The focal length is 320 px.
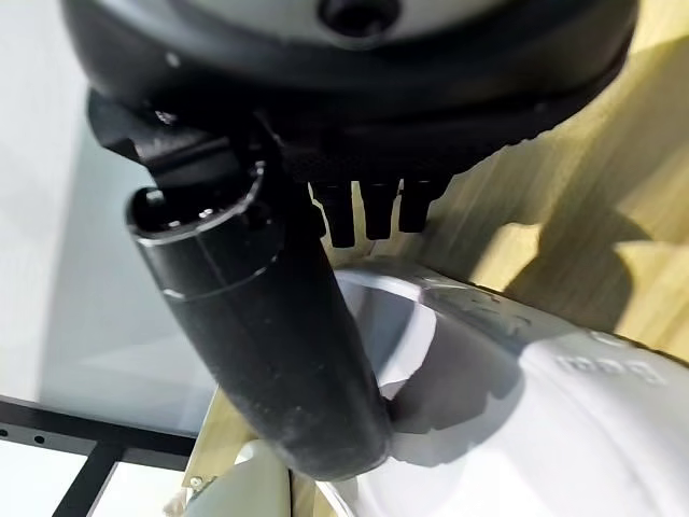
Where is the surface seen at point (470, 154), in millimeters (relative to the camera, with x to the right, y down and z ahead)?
(26, -22, 65)

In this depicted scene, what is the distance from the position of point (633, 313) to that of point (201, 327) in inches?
5.06

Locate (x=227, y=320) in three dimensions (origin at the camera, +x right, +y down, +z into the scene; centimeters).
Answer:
(-2.3, 1.0, 6.4)

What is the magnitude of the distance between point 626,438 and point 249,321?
83 millimetres

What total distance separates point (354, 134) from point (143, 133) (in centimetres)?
3.4

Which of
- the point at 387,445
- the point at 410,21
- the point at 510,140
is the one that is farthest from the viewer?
the point at 387,445

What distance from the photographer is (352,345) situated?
3.18 inches

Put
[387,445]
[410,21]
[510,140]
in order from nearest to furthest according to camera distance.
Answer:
1. [410,21]
2. [510,140]
3. [387,445]

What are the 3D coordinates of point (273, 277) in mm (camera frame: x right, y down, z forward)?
(-13, 2, 63)

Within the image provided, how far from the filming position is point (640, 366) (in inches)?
3.37

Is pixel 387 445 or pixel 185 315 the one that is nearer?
pixel 185 315

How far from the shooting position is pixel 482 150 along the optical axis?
2.49 inches

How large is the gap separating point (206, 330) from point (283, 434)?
37 mm

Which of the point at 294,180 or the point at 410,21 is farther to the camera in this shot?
the point at 294,180

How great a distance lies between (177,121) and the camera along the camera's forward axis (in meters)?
0.052

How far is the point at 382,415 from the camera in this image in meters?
0.099

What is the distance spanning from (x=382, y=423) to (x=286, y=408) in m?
0.036

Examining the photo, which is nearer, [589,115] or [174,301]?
[174,301]

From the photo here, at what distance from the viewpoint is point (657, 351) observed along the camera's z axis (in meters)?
0.097

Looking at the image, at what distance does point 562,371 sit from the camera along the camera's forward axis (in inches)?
3.27

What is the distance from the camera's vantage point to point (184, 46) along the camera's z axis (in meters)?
0.039

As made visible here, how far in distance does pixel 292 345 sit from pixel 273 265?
0.019 meters

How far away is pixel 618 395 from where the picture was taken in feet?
0.247
